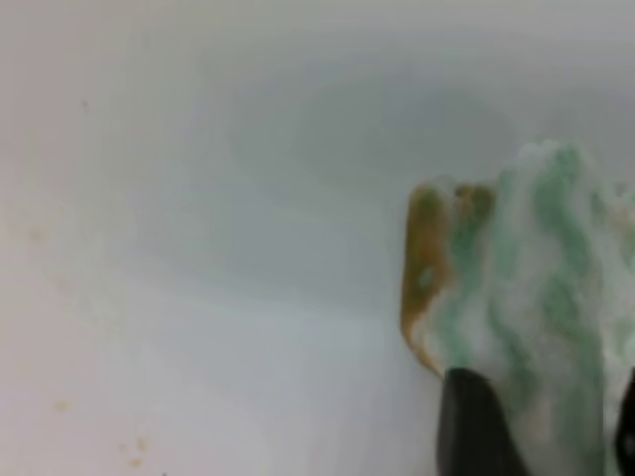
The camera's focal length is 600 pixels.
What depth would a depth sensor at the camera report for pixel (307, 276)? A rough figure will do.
17cm.

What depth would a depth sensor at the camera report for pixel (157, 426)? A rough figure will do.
17cm.

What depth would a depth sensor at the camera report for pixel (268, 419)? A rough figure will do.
17cm.

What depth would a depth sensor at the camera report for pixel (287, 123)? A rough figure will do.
17cm.

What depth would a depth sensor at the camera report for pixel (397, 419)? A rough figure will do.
17cm.

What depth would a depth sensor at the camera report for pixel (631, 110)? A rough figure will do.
17cm.

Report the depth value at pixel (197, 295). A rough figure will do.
17cm.

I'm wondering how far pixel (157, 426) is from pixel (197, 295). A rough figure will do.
4cm.

